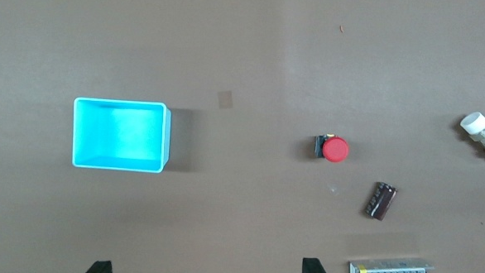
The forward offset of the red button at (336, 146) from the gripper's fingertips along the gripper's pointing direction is 0.32 meters.
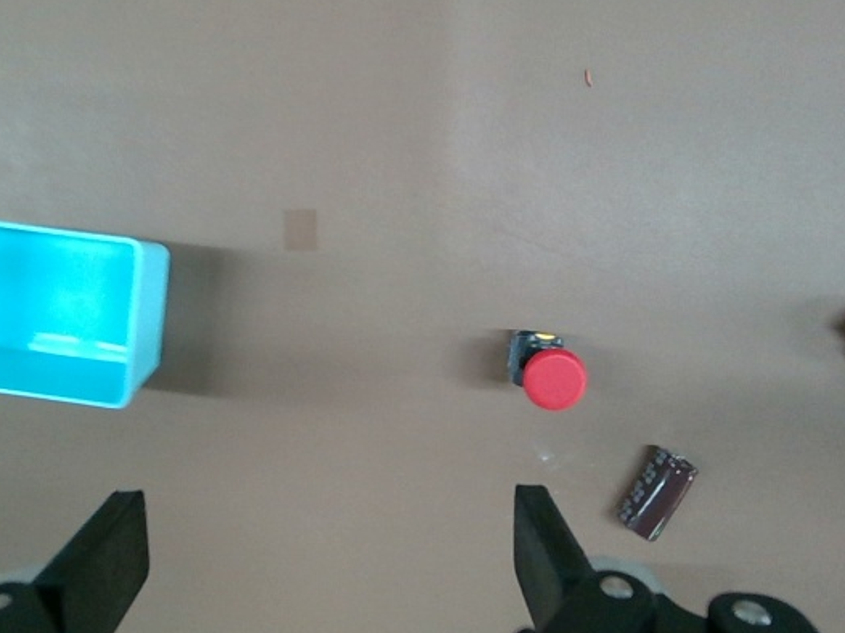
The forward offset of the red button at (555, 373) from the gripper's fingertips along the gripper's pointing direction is 0.21 meters.
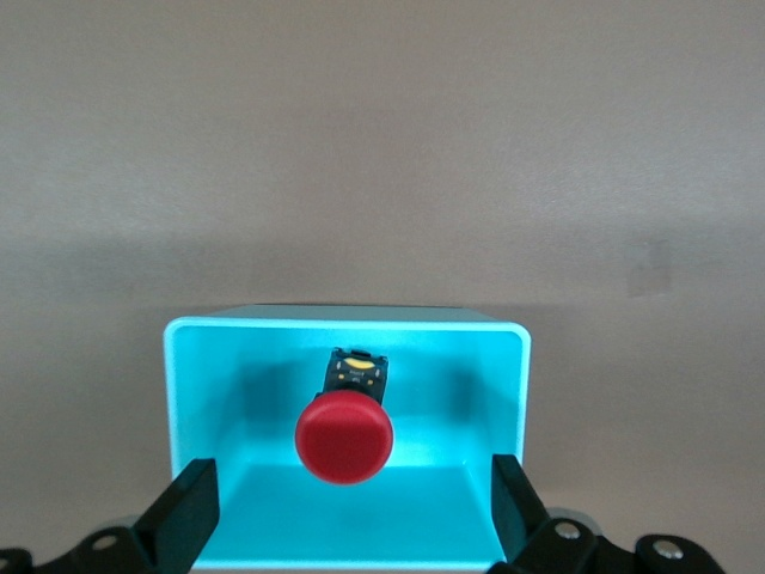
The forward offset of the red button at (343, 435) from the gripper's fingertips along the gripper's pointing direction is 0.01 meters.
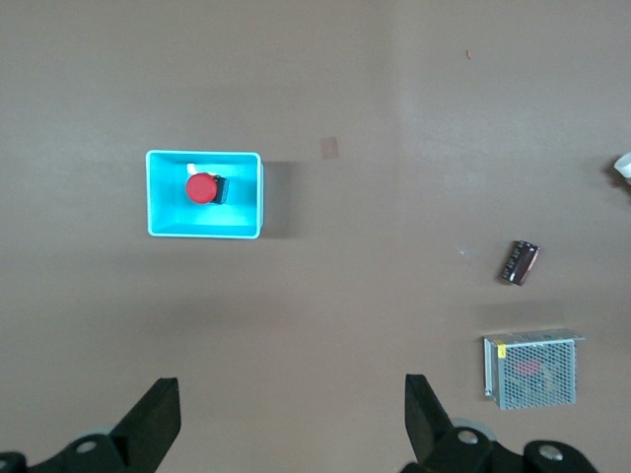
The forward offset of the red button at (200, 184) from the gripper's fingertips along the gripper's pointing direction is 0.31 meters.
